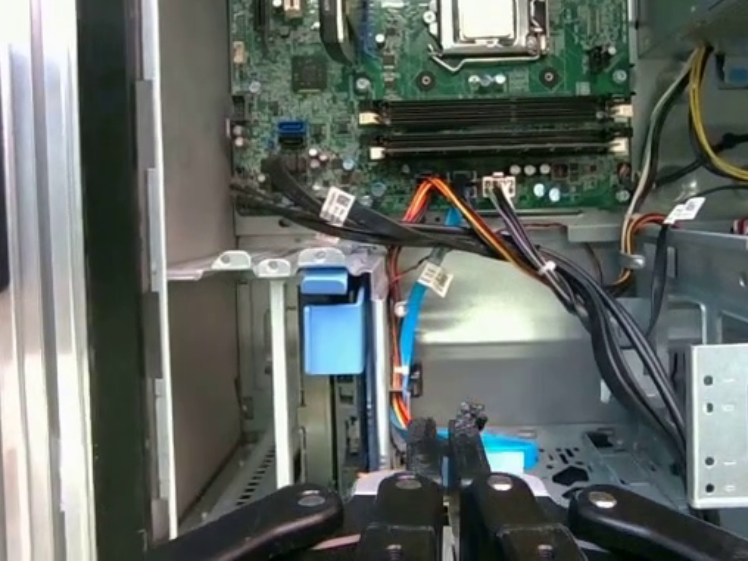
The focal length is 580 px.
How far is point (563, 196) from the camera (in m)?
0.36
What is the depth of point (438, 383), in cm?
37.6
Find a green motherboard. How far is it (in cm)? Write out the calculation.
Location: (429, 2)
Edge pixels: (231, 34), (626, 34)
Apparent span = 626 - 231 = 395 px
Physical span ≈ 24.3 cm
Distance from the camera = focal length · physical span / apparent span = 580 · 24.3 / 395 = 35.7 cm
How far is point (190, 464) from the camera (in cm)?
27.7
